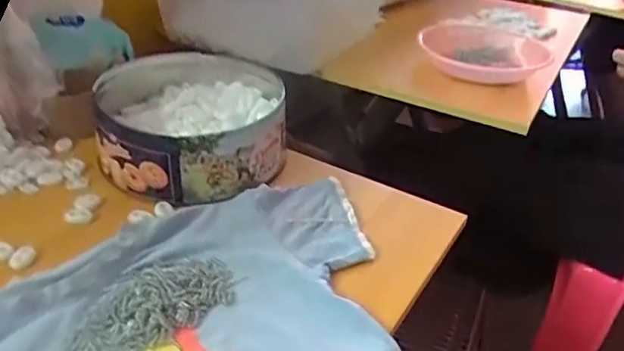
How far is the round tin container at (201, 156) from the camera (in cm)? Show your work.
Endpoints: (95, 128), (285, 128)
Actual span ≈ 19.5 cm
Span in the image = 285 − 95 = 190 px
Focal length ≈ 560 px
Distance from the camera = focal length × actual span ÷ span in the image = 560 × 19.5 ÷ 190 = 57.5 cm
